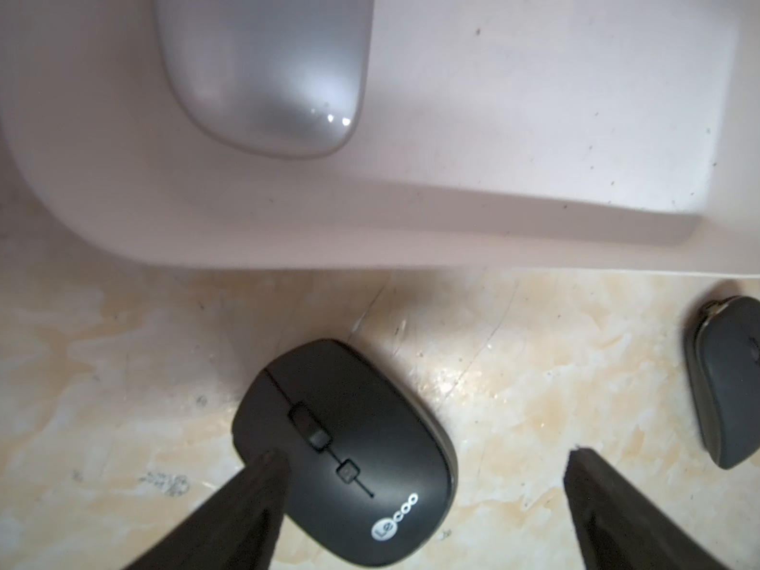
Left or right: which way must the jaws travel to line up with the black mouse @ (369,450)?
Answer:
left
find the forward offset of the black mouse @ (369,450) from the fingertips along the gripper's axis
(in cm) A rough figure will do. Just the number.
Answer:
2
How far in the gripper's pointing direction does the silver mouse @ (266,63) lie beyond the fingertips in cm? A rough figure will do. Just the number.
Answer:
5
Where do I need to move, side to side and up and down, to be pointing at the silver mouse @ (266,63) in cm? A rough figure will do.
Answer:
left by 4, up by 10
